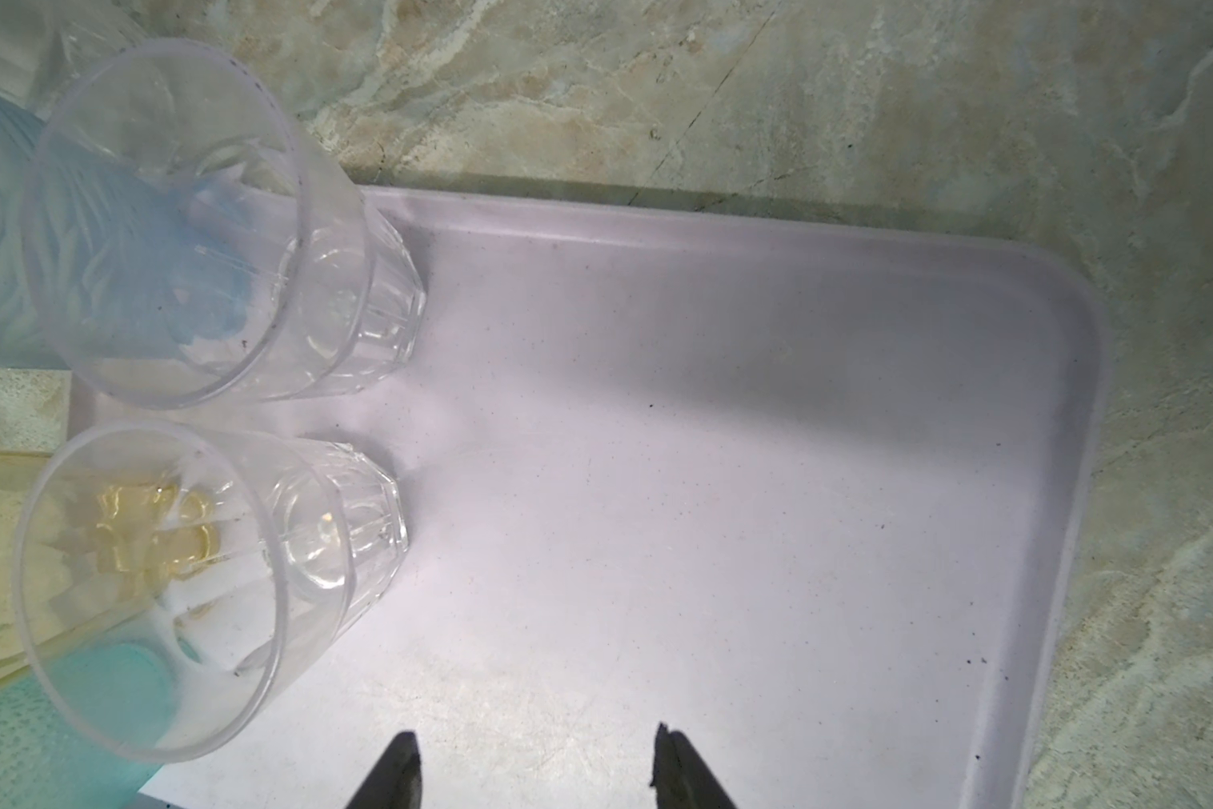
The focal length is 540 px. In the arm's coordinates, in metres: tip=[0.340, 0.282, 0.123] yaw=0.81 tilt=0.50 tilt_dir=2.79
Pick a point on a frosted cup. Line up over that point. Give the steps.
Frosted cup: pixel (330, 302)
Where the gripper would land: (591, 590)
Error right in the image ≈ -0.062 m
Error up in the image ≈ 0.087 m
Image right, in the arm's axes = (cos(yaw), sin(yaw)) = (cos(0.81), sin(0.81)) = (0.689, 0.724)
Image up, in the arm's axes = (-sin(yaw), cos(yaw)) = (-0.724, 0.689)
Move = error right × image right + error up × image up = -0.062 × (0.689, 0.724) + 0.087 × (-0.724, 0.689) = (-0.106, 0.015) m
New position = tip + move = (0.340, 0.282) + (-0.106, 0.015) = (0.234, 0.297) m
Distance to move = √((-0.106)² + 0.015²) = 0.107 m
Lined up before moving (within 0.02 m)? 0.107 ≥ 0.02, so no
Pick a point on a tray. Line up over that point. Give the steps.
Tray: pixel (730, 438)
Where the gripper would land: (591, 590)
Error right in the image ≈ 0.049 m
Error up in the image ≈ 0.053 m
Image right, in the arm's axes = (cos(yaw), sin(yaw)) = (cos(0.81), sin(0.81)) = (0.689, 0.724)
Image up, in the arm's axes = (-sin(yaw), cos(yaw)) = (-0.724, 0.689)
Move = error right × image right + error up × image up = 0.049 × (0.689, 0.724) + 0.053 × (-0.724, 0.689) = (-0.005, 0.072) m
New position = tip + move = (0.340, 0.282) + (-0.005, 0.072) = (0.335, 0.354) m
Distance to move = √((-0.005)² + 0.072²) = 0.072 m
Lined up before moving (within 0.02 m)? 0.072 ≥ 0.02, so no
